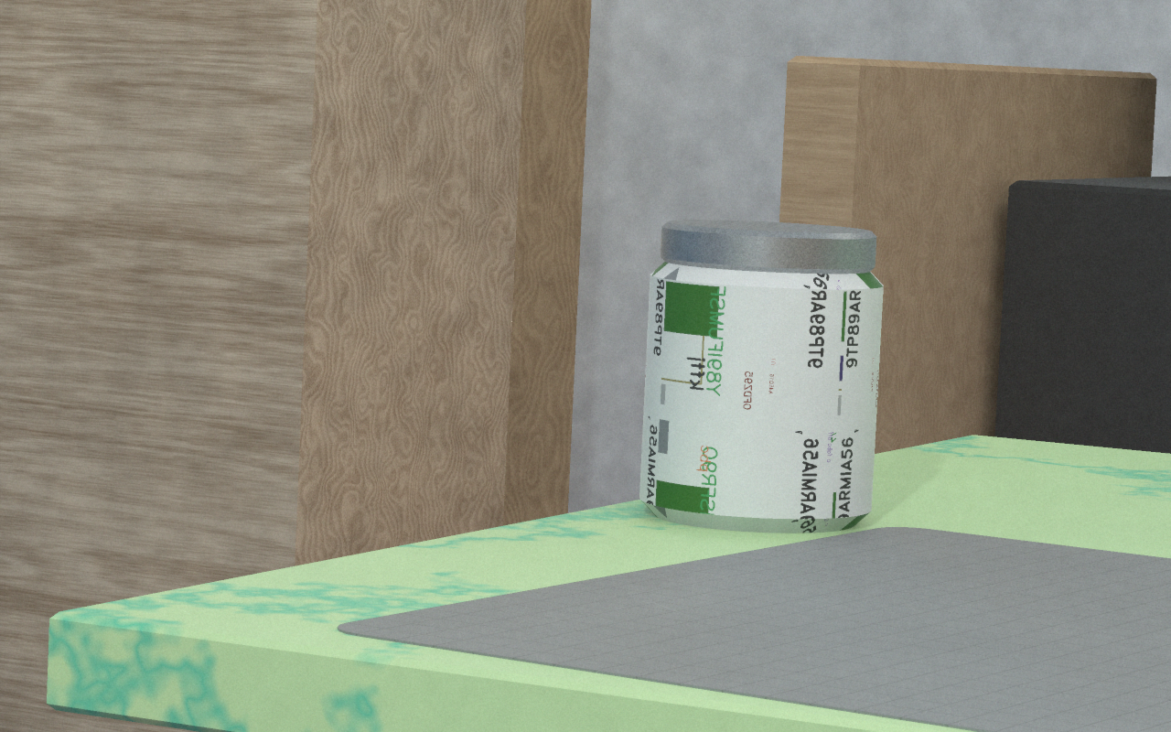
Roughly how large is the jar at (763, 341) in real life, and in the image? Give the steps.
Real span ≈ 11.2 cm
Edge pixels: (754, 532), (769, 223)
Span in the image = √((769 − 754)² + (532 − 223)²) = 309 px
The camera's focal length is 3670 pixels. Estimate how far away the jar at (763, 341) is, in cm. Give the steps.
Distance from the camera = focal length × real span / span in the image = 3670 × 11.2 / 309 = 133.0 cm
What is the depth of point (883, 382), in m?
2.241
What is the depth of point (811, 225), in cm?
138.4
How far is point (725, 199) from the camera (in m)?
3.880
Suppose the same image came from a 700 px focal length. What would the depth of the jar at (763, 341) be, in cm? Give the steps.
Distance from the camera = focal length × real span / span in the image = 700 × 11.2 / 309 = 25.4 cm
